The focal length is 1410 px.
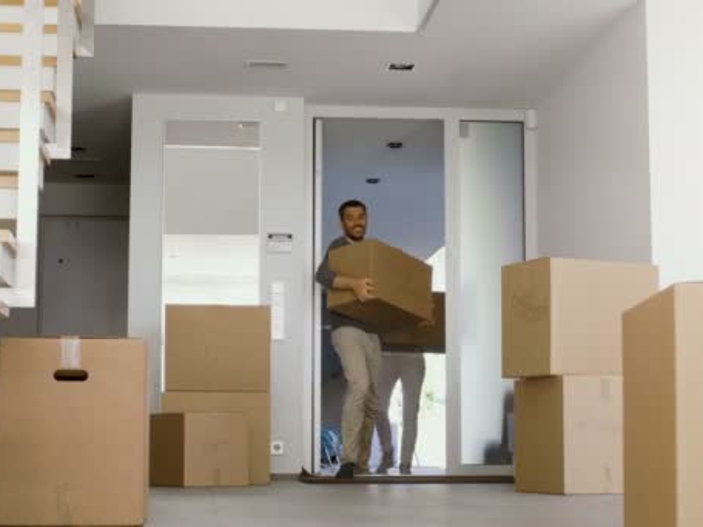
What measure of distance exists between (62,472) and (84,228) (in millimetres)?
6605

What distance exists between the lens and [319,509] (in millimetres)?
4475

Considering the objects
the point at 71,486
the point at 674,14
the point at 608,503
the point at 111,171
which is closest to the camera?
the point at 71,486

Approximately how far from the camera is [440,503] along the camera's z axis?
4.66 m

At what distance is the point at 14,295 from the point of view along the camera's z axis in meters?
3.81

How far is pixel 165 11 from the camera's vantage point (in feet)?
20.4

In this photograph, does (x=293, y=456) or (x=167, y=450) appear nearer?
(x=167, y=450)

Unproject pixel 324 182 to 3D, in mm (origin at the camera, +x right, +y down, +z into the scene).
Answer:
(-151, -455, 7946)

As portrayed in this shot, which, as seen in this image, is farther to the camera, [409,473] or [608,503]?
[409,473]

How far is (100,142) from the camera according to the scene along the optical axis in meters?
8.62

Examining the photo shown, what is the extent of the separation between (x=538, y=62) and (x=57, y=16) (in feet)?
8.80

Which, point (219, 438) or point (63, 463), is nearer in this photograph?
point (63, 463)

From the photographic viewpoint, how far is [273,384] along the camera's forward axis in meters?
7.30

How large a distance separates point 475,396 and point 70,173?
3609mm

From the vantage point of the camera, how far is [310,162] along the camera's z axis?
7587 millimetres

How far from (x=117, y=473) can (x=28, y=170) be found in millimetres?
861

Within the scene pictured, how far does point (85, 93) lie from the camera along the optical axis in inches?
289

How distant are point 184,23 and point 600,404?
2.51 metres

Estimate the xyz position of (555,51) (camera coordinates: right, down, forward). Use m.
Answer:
(0.95, -0.98, 6.53)

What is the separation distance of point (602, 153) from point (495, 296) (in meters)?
1.44

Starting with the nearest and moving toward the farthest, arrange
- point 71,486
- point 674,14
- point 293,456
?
point 71,486, point 674,14, point 293,456

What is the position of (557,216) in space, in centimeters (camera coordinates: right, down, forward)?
(105, -24, 718)

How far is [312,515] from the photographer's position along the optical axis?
4.20 meters
